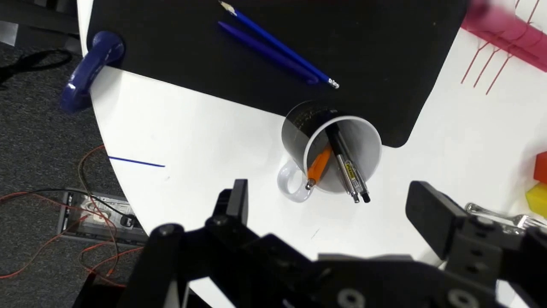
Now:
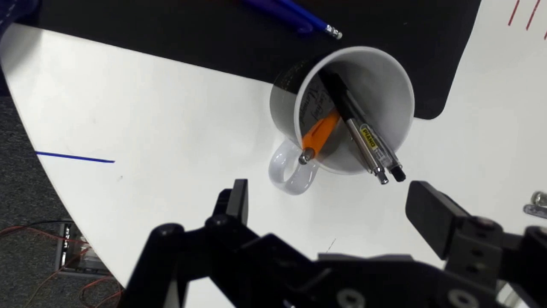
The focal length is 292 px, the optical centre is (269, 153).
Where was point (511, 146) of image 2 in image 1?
[453, 169]
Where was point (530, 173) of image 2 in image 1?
[465, 189]
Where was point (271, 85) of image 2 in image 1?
[283, 118]
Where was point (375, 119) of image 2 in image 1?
[355, 157]
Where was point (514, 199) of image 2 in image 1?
hidden
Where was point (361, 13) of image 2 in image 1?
[354, 70]
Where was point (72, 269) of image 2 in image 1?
[73, 233]
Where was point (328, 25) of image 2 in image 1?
[329, 79]
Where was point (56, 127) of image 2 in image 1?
[125, 139]
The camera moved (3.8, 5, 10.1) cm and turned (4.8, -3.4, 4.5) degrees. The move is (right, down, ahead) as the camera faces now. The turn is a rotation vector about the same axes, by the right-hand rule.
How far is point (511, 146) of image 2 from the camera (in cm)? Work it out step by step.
Match in image 1: (453, 169)
Lens distortion: small
With the camera's turn undone = (453, 169) rotated by (-4.8, 3.4, -4.5) degrees = (481, 179)
Disparity in y = 179 - 146 = 33 px
Pixels from centre = 179 - 153 = 26 px
Depth = (focal length · move down - pixels from centre · move ahead) / disparity = (292 · 5 - 26 · 10.1) / 33 = (1460 - 262.6) / 33 = 1197.4 / 33 = 36.3 cm
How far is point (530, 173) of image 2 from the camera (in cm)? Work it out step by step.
Match in image 1: (465, 189)
Lens distortion: small
With the camera's turn undone = (465, 189) rotated by (-4.8, 3.4, -4.5) degrees = (497, 199)
Disparity in x = 497 - 530 = -33 px
Pixels from centre = 497 - 269 = 228 px
Depth = (focal length · move right - pixels from centre · move ahead) / disparity = (292 · 3.8 - 228 · 10.1) / (-33) = (1109.6 - 2302.8) / (-33) = -1193.2 / (-33) = 36.2 cm
